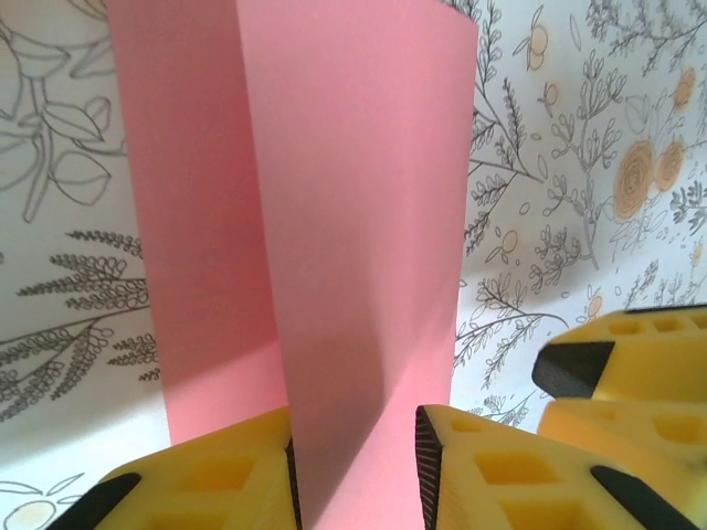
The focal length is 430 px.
<question>Estimate depth: pixel [503, 120]. Tell me briefly.</question>
<answer>The depth of pixel [503, 120] is 0.144 metres.</answer>
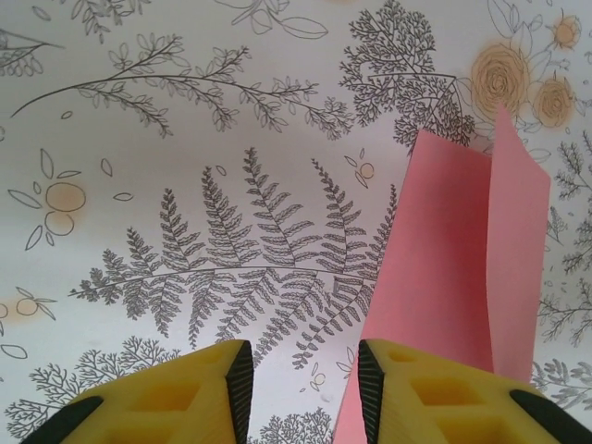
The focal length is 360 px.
<question>Estimate depth: pixel [401, 302]. Tell me briefly.</question>
<answer>The depth of pixel [401, 302] is 0.188 metres.</answer>
